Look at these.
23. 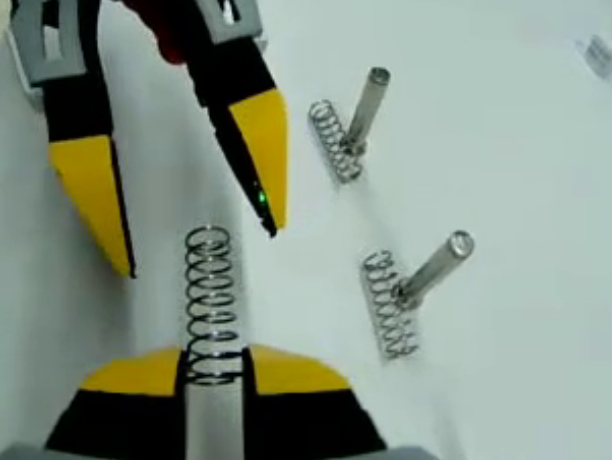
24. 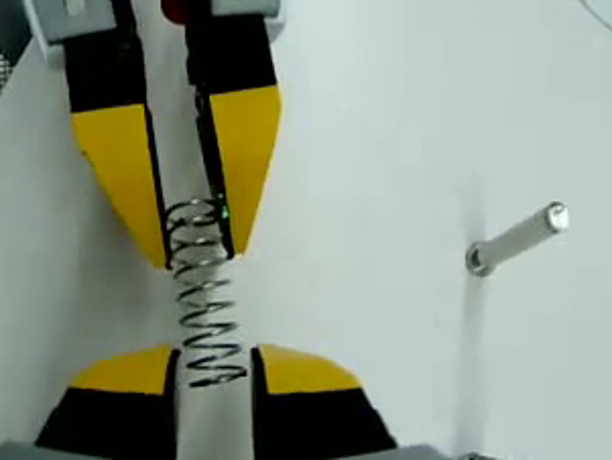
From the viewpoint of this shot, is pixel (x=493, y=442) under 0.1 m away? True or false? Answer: false
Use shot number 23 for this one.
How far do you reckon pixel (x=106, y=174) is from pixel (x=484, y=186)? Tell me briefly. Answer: Close to 0.225 m.
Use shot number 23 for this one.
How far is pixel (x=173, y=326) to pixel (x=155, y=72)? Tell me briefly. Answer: Approximately 0.169 m.
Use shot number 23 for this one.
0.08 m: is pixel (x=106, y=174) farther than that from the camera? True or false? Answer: true
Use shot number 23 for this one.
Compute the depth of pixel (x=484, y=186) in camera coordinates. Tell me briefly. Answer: That's 0.260 m.
